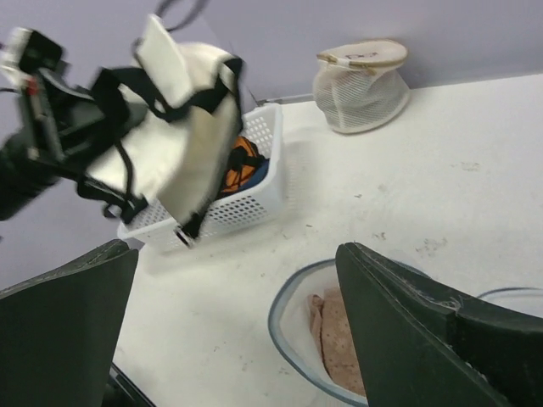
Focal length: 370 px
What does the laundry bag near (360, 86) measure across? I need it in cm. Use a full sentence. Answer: The span of the laundry bag near (360, 86) from edge to edge is 15.9 cm.
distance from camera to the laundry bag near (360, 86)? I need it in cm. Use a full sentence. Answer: Looking through the camera, the laundry bag near (360, 86) is about 64.0 cm away.
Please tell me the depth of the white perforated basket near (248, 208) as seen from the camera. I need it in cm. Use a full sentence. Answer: The camera sees the white perforated basket near (248, 208) at a depth of 61.7 cm.
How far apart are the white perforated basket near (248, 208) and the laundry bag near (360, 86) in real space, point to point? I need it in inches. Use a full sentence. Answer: The straight-line distance between the white perforated basket near (248, 208) and the laundry bag near (360, 86) is 11.4 in.
